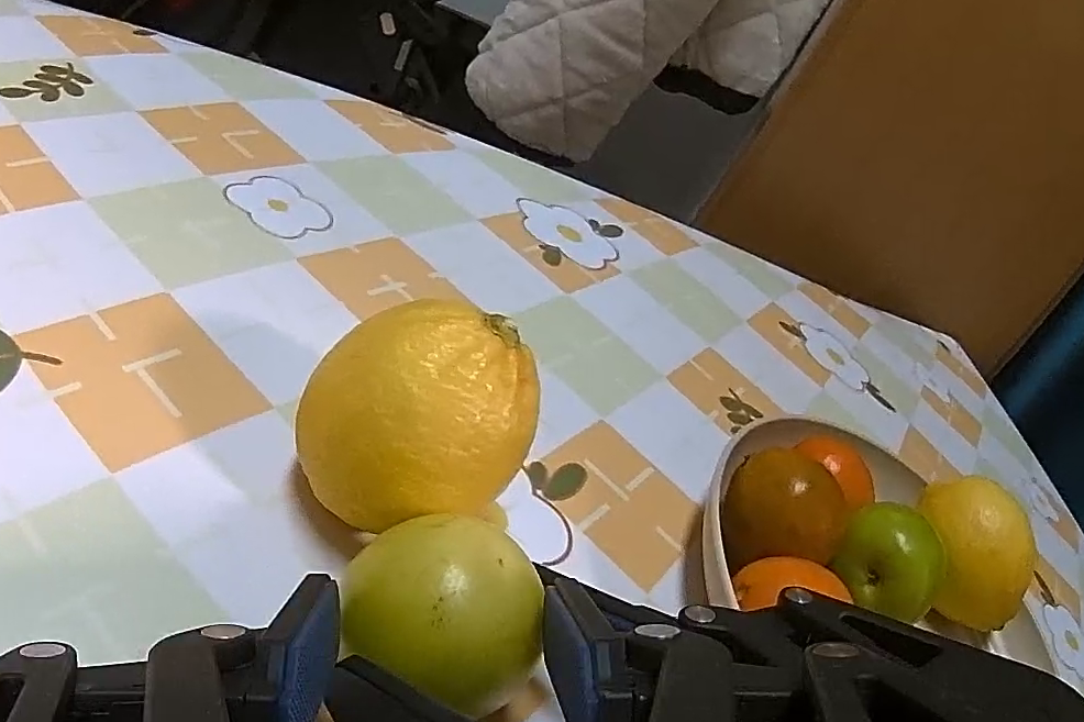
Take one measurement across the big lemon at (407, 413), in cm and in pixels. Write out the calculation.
Actual size ≈ 5.8 cm
Edges: (295, 434), (538, 390)
Apparent size = √((538 - 295)² + (434 - 390)²) = 247 px
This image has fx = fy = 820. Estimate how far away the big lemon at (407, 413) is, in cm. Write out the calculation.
Depth = focal length · actual size / apparent size = 820 · 5.8 / 247 = 19.3 cm
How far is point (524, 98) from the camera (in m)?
0.77
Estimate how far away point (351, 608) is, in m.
0.16
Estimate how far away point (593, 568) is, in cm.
24.0
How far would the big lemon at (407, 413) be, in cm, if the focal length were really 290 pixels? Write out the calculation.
Depth = focal length · actual size / apparent size = 290 · 5.8 / 247 = 6.8 cm
